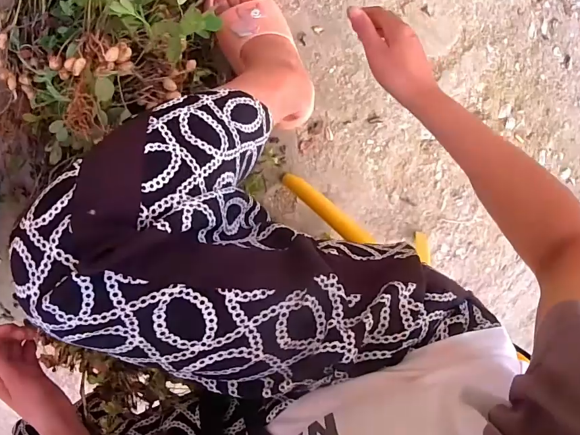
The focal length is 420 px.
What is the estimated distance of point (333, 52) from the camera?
69.2 cm

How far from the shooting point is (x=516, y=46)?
79.7 cm

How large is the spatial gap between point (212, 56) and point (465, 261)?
761 millimetres

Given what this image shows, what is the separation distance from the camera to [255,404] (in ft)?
1.48

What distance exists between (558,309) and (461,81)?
700 mm

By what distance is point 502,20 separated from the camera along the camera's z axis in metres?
0.76

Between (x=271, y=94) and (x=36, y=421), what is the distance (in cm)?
45.4

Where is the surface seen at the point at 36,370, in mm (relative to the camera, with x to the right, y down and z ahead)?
(-282, 175, 378)

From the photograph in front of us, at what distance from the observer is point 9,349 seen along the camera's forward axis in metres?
0.37

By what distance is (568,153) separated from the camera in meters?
0.99

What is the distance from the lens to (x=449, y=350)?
362 mm

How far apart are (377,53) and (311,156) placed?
368 millimetres

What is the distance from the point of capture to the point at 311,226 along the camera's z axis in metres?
0.80

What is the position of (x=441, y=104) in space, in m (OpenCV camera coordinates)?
(0.147, -0.109, 0.373)

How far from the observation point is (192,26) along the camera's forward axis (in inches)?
15.15

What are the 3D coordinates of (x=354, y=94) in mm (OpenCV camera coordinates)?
(118, -223, 728)
